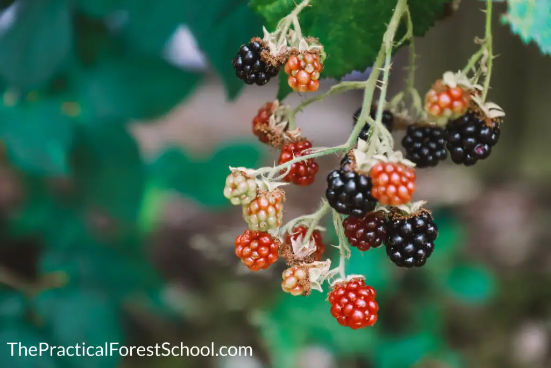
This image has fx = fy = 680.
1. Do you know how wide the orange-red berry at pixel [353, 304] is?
about 1.6 centimetres
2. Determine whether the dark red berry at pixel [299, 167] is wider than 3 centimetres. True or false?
false
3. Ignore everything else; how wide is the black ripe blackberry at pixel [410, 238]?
about 1.8 centimetres
